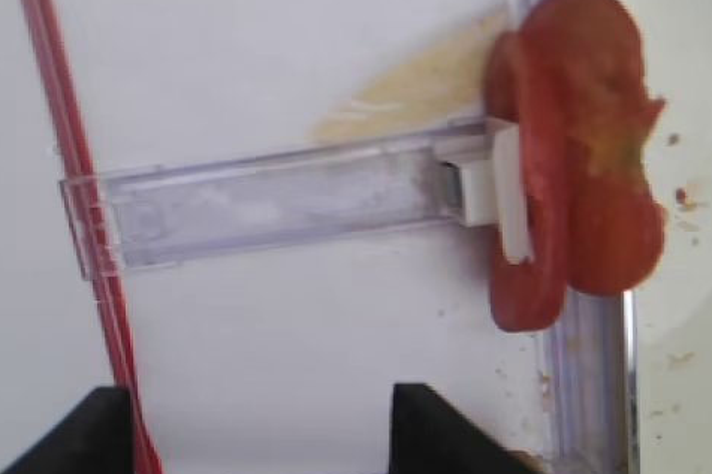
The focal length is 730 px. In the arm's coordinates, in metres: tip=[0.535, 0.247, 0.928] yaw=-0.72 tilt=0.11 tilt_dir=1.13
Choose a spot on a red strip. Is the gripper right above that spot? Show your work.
Red strip: at (78, 162)
Going straight down, the gripper lands at: (269, 233)
Error right in the image ~ -0.070 m
Error up in the image ~ 0.027 m
Image right, in the arm's axes = (cos(yaw), sin(yaw)) = (cos(-0.72), sin(-0.72)) = (0.752, -0.659)
Image up, in the arm's axes = (-sin(yaw), cos(yaw)) = (0.659, 0.752)
Move = error right * image right + error up * image up = -0.070 * (0.752, -0.659) + 0.027 * (0.659, 0.752) = (-0.035, 0.066) m
Target = tip + move = (0.535, 0.247) + (-0.035, 0.066) = (0.500, 0.313) m
Distance to move = sqrt((-0.035)**2 + 0.066**2) = 0.075 m
Lined up (within 0.02 m)? 0.075 >= 0.02, so no
